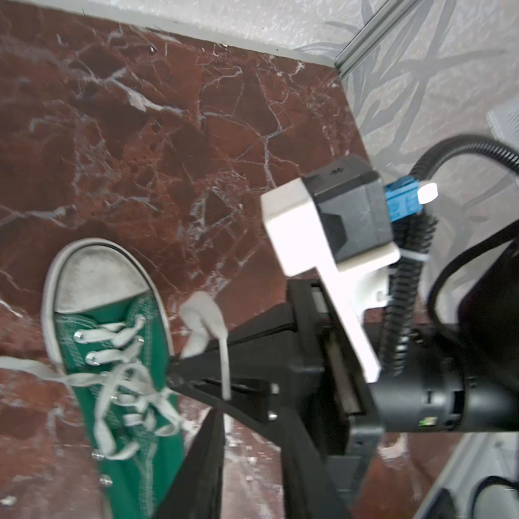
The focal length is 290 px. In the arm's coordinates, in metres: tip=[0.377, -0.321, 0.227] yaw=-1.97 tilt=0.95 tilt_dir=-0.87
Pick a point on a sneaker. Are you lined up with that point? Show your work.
Sneaker: pixel (104, 319)
Where the gripper would land if it went straight down: (135, 395)
Error right in the image ≈ -0.029 m
Error up in the image ≈ 0.053 m
Image right, in the arm's axes = (cos(yaw), sin(yaw)) = (cos(-1.97), sin(-1.97)) = (-0.389, -0.921)
Image up, in the arm's axes = (-sin(yaw), cos(yaw)) = (0.921, -0.389)
Move = error right × image right + error up × image up = -0.029 × (-0.389, -0.921) + 0.053 × (0.921, -0.389) = (0.060, 0.006) m
New position = tip + move = (0.377, -0.321) + (0.060, 0.006) = (0.437, -0.315) m
Distance to move = √(0.060² + 0.006²) = 0.060 m
Lined up (within 0.02 m)? 0.060 ≥ 0.02, so no
